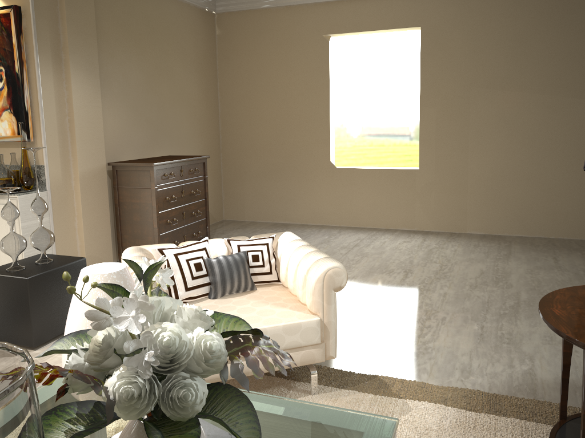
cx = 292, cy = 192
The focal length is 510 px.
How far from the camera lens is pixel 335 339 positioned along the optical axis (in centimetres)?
200

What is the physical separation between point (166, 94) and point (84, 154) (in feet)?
4.07

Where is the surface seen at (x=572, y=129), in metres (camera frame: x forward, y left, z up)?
(4.39, -2.43, 0.54)

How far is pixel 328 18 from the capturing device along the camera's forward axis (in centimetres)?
502

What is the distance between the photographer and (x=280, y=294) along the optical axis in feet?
7.21

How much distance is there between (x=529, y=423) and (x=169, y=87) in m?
3.95

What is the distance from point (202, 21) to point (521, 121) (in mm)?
3254

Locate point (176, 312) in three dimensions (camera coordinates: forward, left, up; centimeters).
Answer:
(109, 25, -26)

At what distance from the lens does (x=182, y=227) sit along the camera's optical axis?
4.18 metres

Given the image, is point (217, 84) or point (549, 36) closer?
point (549, 36)

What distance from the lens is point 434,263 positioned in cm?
385

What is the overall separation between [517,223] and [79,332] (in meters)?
4.35

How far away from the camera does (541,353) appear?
235cm

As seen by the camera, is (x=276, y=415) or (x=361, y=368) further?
(x=276, y=415)

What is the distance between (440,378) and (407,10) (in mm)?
3627

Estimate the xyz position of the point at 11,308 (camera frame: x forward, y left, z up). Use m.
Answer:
(2.50, 1.39, -0.58)

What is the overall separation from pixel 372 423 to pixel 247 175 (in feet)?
12.5

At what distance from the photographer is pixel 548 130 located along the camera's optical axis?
4.46m

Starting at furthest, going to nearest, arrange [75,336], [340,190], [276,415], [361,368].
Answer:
[276,415] → [340,190] → [361,368] → [75,336]

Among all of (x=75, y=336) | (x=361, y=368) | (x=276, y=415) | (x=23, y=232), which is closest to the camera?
(x=75, y=336)

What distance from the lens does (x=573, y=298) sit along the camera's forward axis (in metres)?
1.64

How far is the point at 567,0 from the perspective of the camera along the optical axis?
4.27 metres
